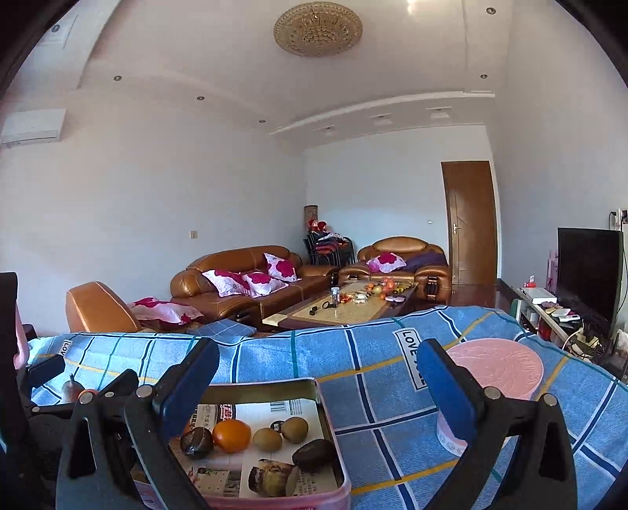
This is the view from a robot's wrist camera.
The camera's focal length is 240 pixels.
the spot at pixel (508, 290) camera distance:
9.0 ft
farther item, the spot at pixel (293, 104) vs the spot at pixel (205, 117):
the spot at pixel (293, 104)
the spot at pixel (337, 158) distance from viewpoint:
14.0 ft
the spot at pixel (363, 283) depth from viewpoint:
7.6 ft
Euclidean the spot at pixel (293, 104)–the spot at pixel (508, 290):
13.8 ft
